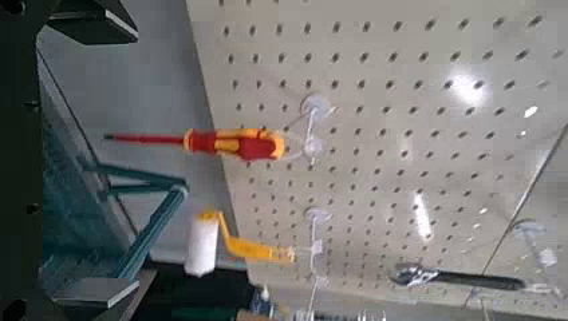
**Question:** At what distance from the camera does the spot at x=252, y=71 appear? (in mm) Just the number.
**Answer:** 328

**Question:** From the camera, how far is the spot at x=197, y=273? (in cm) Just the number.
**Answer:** 40.7

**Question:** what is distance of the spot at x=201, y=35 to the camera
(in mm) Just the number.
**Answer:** 315

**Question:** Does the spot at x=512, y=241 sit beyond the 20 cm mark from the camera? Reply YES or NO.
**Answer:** YES.

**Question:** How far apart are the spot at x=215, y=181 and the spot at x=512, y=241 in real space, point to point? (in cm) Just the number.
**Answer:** 45.3

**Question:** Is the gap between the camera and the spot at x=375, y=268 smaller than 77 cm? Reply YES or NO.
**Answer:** YES.

